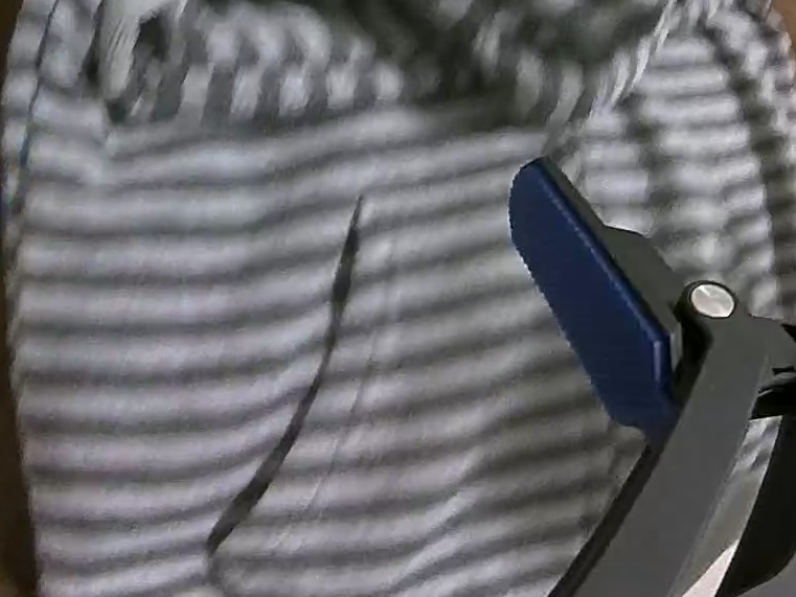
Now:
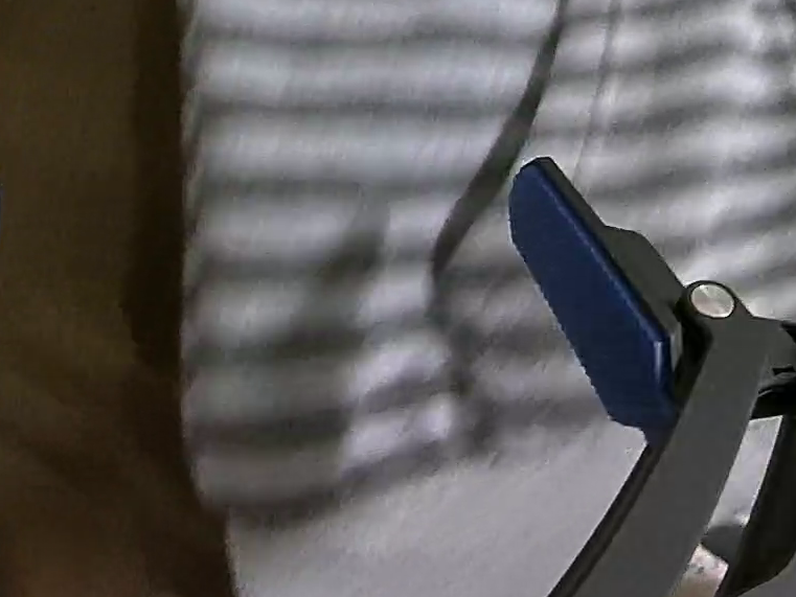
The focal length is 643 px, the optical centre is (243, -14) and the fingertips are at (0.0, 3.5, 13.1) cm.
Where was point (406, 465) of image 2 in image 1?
out of view
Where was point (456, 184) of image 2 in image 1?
[220, 504]
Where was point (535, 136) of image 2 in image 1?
[279, 474]
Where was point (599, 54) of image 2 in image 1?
[350, 407]
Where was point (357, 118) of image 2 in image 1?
[136, 476]
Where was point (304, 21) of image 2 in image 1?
[95, 414]
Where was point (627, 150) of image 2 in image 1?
[363, 480]
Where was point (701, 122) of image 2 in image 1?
[436, 459]
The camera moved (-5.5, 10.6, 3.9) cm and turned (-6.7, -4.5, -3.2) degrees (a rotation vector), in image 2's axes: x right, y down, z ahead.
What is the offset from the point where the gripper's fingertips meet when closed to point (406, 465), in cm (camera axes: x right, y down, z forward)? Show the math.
Same point in image 1: out of view, so can't triangulate
Depth ≈ 10.9 cm
Right of the camera ≈ 3.6 cm
Down from the camera ≈ 10.6 cm
Offset = (right, down, depth) - fingertips = (3.6, 10.6, 10.9) - (0.0, 3.5, 13.1) = (3.6, 7.1, -2.2) cm
If I closed now, would that point be between the fingertips? no
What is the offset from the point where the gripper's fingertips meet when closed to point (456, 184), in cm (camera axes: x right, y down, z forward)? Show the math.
Same point in image 1: (220, 504)
Lens distortion: too large to triangulate
Depth ≈ 13.8 cm
Right of the camera ≈ 4.9 cm
Down from the camera ≈ 4.6 cm
Offset = (right, down, depth) - fingertips = (4.9, 4.6, 13.8) - (0.0, 3.5, 13.1) = (4.9, 1.1, 0.7) cm
If I closed now, would that point be between the fingertips? maybe
